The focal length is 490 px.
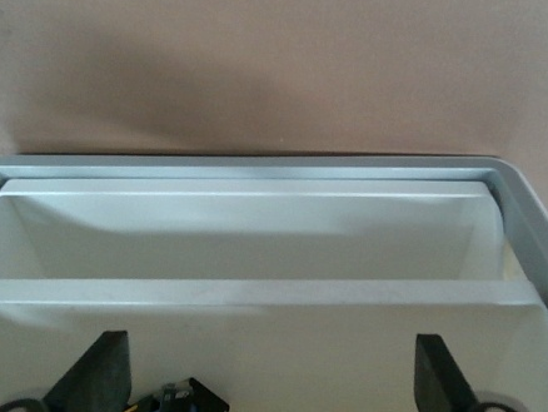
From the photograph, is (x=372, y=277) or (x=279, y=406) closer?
(x=279, y=406)

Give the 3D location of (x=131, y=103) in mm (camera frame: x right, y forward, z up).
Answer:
(-71, 244, 52)

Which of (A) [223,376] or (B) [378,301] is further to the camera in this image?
(A) [223,376]

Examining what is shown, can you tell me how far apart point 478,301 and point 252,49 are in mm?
146

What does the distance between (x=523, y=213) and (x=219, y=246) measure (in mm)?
157

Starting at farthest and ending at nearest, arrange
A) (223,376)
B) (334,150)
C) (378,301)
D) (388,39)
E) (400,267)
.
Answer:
(400,267) → (334,150) → (223,376) → (388,39) → (378,301)

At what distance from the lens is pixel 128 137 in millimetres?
258

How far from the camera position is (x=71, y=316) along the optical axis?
0.20 metres

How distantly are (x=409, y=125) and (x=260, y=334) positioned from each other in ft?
0.41

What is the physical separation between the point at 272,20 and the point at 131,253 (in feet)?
0.49

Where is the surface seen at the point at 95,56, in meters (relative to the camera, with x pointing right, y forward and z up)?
(-0.084, 0.229, 0.070)

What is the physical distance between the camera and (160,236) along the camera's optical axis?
0.886ft

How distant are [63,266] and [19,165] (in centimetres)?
6.1

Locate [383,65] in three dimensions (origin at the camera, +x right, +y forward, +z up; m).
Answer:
(0.052, 0.222, 0.066)

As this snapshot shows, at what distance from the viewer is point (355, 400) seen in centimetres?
23.7

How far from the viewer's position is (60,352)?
0.725 feet

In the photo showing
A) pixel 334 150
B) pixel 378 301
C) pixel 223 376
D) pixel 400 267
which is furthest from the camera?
pixel 400 267

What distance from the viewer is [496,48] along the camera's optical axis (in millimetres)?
212

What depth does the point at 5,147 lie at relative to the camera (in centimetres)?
26.7

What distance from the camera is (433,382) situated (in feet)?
0.42

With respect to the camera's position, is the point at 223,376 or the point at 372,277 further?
the point at 372,277

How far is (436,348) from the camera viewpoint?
138 mm

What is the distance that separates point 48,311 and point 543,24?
0.796ft
